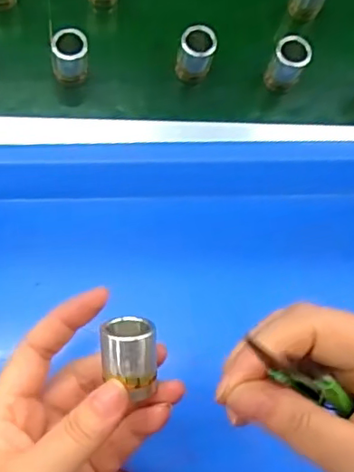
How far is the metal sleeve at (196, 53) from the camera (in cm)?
37.0
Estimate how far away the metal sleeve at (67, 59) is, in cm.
36.8
